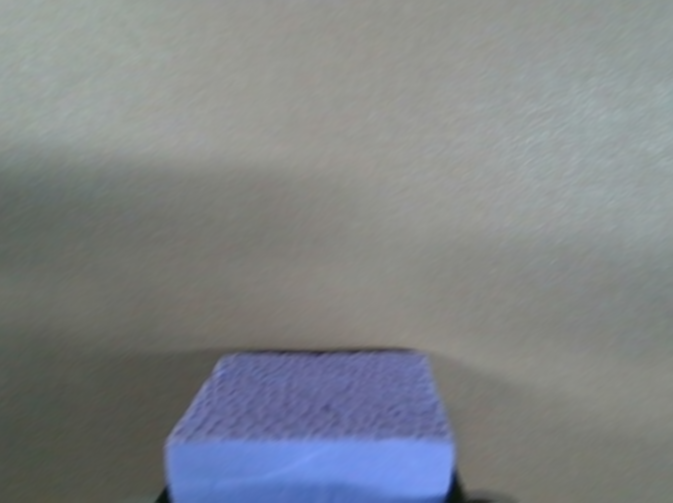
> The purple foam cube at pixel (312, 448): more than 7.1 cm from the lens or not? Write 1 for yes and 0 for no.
1
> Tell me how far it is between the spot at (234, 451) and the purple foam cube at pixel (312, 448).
1.5 cm
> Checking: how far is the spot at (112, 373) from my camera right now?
18.2 cm
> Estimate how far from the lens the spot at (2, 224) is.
17.8 cm
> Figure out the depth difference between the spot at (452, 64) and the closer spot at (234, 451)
5.3 cm
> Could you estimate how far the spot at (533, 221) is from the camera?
17.1 cm
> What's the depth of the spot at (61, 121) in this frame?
17.3 cm
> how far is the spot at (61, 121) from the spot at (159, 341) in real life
7.2 cm
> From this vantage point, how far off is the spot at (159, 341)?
18.0 cm
